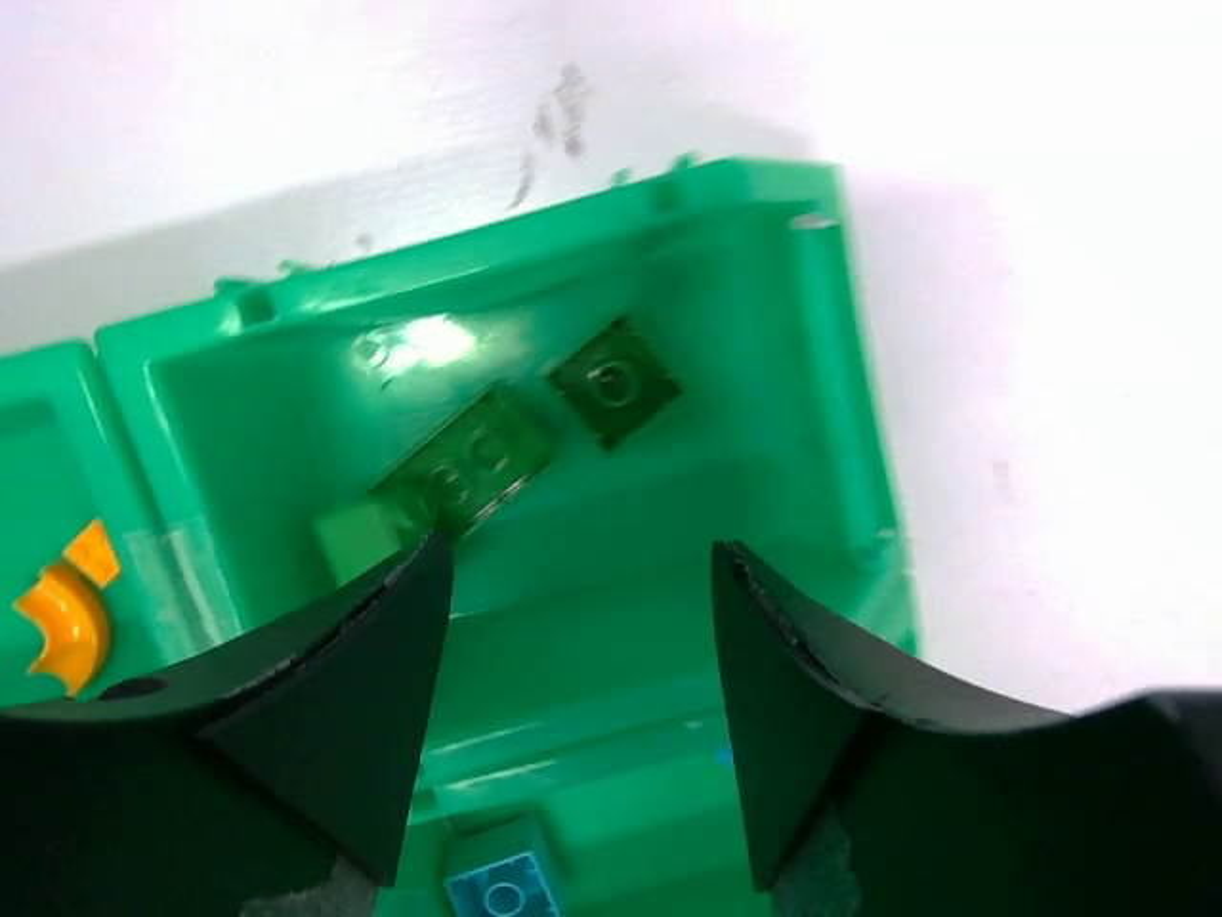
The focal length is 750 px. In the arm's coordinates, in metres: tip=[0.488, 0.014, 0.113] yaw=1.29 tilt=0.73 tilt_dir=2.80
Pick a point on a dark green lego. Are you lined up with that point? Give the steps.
Dark green lego: pixel (615, 383)
Going straight down, the gripper lands at: (578, 474)
Offset right in the picture ≈ 0.011 m
Offset up in the picture ≈ 0.031 m
Picture right, in the arm's axes = (cos(yaw), sin(yaw)) = (cos(1.29), sin(1.29)) = (0.277, 0.961)
Picture up, in the arm's axes = (-sin(yaw), cos(yaw)) = (-0.961, 0.277)
Move = offset right × picture right + offset up × picture up = 0.011 × (0.277, 0.961) + 0.031 × (-0.961, 0.277) = (-0.027, 0.019) m
New position = tip + move = (0.488, 0.014) + (-0.027, 0.019) = (0.461, 0.033) m
Length of the move = √((-0.027)² + 0.019²) = 0.033 m
Lined up (within 0.02 m)? 0.033 ≥ 0.02, so no
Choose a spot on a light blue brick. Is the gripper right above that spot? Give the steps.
Light blue brick: pixel (501, 883)
Going straight down, the gripper lands at: (578, 474)
Offset right in the picture ≈ -0.026 m
Offset up in the picture ≈ -0.137 m
Picture right, in the arm's axes = (cos(yaw), sin(yaw)) = (cos(1.29), sin(1.29)) = (0.277, 0.961)
Picture up, in the arm's axes = (-sin(yaw), cos(yaw)) = (-0.961, 0.277)
Move = offset right × picture right + offset up × picture up = -0.026 × (0.277, 0.961) + (-0.137) × (-0.961, 0.277) = (0.124, -0.063) m
New position = tip + move = (0.488, 0.014) + (0.124, -0.063) = (0.612, -0.049) m
Length of the move = √(0.124² + (-0.063)²) = 0.139 m
Lined up (within 0.02 m)? 0.139 ≥ 0.02, so no
